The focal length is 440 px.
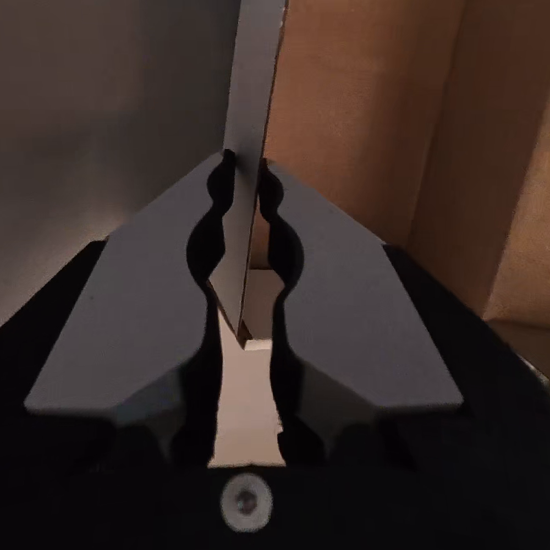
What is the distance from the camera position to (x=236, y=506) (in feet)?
0.190

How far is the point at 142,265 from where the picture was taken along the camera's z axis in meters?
0.089

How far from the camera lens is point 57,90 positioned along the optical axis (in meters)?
0.124

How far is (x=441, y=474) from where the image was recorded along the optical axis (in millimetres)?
63

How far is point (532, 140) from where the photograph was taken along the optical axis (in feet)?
0.547

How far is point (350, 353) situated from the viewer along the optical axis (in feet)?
0.249

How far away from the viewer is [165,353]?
74 millimetres

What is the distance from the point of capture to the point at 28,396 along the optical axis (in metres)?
0.068
